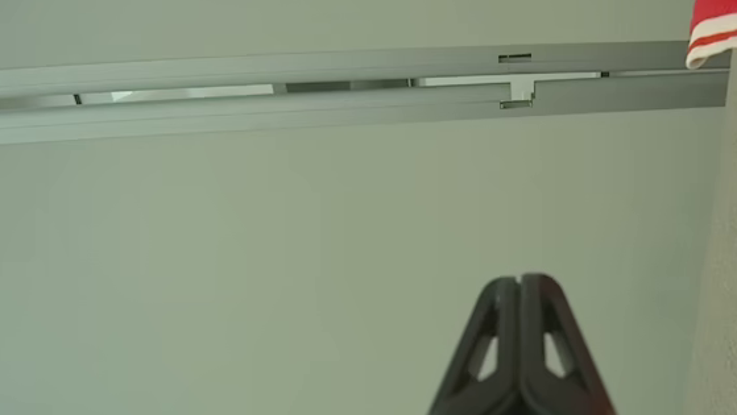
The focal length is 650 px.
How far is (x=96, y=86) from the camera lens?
544mm

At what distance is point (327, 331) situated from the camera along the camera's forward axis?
0.608 meters

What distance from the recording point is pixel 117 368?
0.648m

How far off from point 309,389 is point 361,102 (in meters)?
0.284

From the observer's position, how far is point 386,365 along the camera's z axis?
2.016ft

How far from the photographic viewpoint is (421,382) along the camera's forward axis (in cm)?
61.9

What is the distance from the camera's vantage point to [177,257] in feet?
1.950

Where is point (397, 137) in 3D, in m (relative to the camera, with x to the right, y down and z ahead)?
(0.025, -0.056, 0.531)

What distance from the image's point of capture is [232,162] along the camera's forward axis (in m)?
0.556

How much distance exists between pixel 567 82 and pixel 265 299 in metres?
0.322

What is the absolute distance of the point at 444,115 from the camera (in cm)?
51.7

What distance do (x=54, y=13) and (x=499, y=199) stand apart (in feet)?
1.188

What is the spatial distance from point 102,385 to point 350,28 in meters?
0.412

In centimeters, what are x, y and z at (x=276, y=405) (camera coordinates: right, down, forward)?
(-8.6, 19.1, 64.6)

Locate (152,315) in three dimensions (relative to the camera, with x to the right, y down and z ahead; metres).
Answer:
(-0.188, 0.097, 0.620)

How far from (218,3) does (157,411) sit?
39.0 centimetres

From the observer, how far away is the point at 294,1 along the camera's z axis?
0.504 m

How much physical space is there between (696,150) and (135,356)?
53.3cm
